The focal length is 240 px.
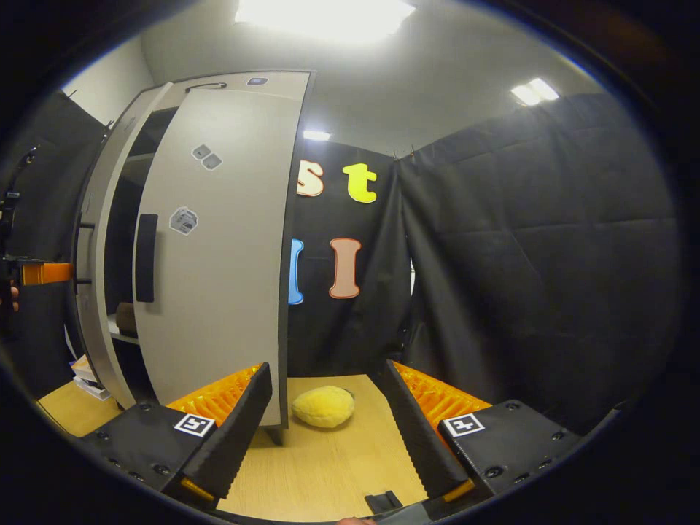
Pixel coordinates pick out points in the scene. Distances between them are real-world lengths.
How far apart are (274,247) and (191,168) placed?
198 mm

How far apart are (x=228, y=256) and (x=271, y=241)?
73 mm

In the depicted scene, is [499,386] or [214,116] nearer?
[214,116]

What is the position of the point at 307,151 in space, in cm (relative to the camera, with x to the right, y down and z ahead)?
(-20.5, -64.7, 105.7)

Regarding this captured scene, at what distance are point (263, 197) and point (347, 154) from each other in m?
0.994

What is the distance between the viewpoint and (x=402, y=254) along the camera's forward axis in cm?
113.5

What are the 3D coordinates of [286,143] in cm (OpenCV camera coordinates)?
(-10.8, -24.3, 35.6)

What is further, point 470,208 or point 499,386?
point 470,208

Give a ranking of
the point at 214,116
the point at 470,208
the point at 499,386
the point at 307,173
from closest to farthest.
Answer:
1. the point at 214,116
2. the point at 499,386
3. the point at 470,208
4. the point at 307,173

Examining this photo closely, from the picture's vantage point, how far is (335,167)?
110.2cm

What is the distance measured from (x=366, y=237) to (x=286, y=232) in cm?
79.2

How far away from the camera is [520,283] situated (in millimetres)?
587

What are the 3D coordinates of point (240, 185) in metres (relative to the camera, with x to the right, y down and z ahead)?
(-0.164, -0.135, 0.310)

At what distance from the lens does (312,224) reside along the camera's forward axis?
99.4cm

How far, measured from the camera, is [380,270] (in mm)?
1137

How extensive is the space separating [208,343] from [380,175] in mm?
1225

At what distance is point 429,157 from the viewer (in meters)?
1.022

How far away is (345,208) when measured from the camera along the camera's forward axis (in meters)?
1.088

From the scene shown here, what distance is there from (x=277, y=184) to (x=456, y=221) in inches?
29.13

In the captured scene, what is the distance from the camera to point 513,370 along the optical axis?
55.6 cm

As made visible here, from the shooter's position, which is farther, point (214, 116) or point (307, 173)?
point (307, 173)

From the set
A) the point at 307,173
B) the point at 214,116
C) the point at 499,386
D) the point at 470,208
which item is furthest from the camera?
the point at 307,173

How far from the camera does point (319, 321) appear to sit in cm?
102.1
